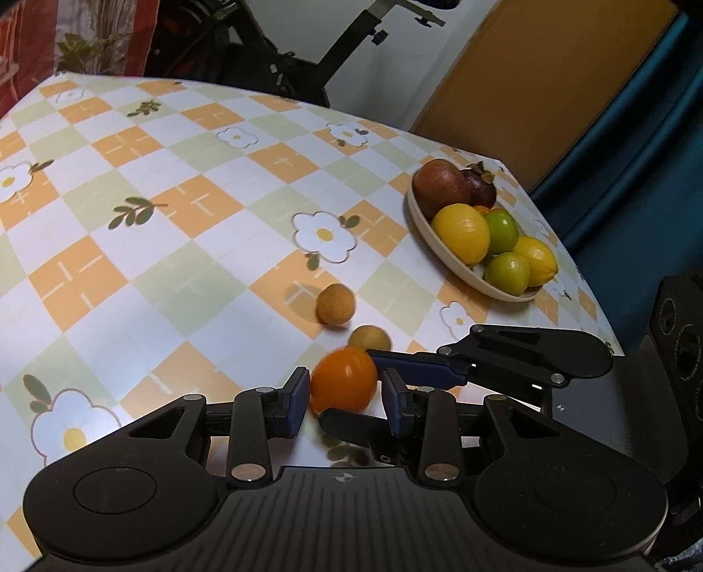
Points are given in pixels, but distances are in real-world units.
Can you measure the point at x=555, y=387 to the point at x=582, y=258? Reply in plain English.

58.9 cm or so.

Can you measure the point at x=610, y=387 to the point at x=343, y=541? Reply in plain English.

14.4 cm or so.

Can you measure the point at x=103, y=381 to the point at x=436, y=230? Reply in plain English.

27.6 cm or so.

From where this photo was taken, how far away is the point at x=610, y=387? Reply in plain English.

Close to 11.2 cm.

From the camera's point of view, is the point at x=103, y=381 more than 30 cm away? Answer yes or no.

No

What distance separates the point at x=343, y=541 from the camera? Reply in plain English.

It's about 4.2 cm away.

